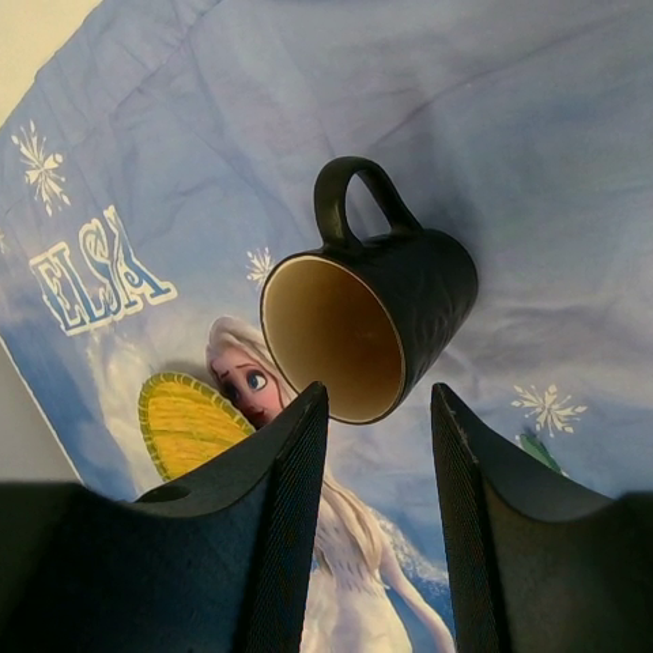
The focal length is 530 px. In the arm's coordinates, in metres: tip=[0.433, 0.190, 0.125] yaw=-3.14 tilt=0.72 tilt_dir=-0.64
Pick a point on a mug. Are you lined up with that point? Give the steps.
Mug: pixel (359, 316)
Where the gripper would land, going straight down: (521, 280)
Gap right in the picture ≈ -0.061 m
Gap up in the picture ≈ -0.021 m
Picture right, in the arm's axes = (cos(yaw), sin(yaw)) = (cos(-3.14), sin(-3.14)) = (-1.000, -0.002)
Picture up, in the arm's axes = (-sin(yaw), cos(yaw)) = (0.002, -1.000)
Move = gap right × picture right + gap up × picture up = -0.061 × (-1.000, -0.002) + (-0.021) × (0.002, -1.000) = (0.061, 0.021) m
New position = tip + move = (0.433, 0.190) + (0.061, 0.021) = (0.494, 0.211) m
Length of the move = √(0.061² + 0.021²) = 0.065 m
Lined up (within 0.02 m)? 0.065 ≥ 0.02, so no
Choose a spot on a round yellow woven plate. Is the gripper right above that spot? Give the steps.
Round yellow woven plate: pixel (189, 425)
Where the gripper would land, going straight down: (521, 280)
Gap right in the picture ≈ -0.259 m
Gap up in the picture ≈ -0.186 m
Picture right, in the arm's axes = (cos(yaw), sin(yaw)) = (cos(-3.14), sin(-3.14)) = (-1.000, -0.002)
Picture up, in the arm's axes = (-sin(yaw), cos(yaw)) = (0.002, -1.000)
Move = gap right × picture right + gap up × picture up = -0.259 × (-1.000, -0.002) + (-0.186) × (0.002, -1.000) = (0.259, 0.187) m
New position = tip + move = (0.433, 0.190) + (0.259, 0.187) = (0.692, 0.377) m
Length of the move = √(0.259² + 0.187²) = 0.319 m
Lined up (within 0.02 m)? 0.319 ≥ 0.02, so no
